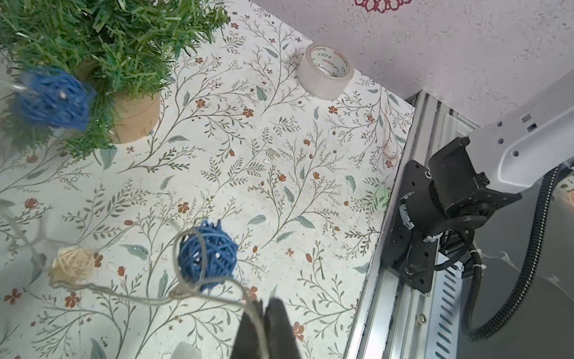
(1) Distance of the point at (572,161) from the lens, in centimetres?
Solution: The depth of the point at (572,161) is 30.6 cm.
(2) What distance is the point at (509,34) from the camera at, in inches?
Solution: The z-distance from the camera to the point at (509,34) is 20.8 in.
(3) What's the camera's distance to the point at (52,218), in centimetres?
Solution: The point at (52,218) sits 31.3 cm from the camera.
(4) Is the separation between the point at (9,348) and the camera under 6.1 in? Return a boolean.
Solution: False
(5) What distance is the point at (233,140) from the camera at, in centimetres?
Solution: The point at (233,140) appears at a camera distance of 43.1 cm.
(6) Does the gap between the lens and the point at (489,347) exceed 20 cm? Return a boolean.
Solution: True
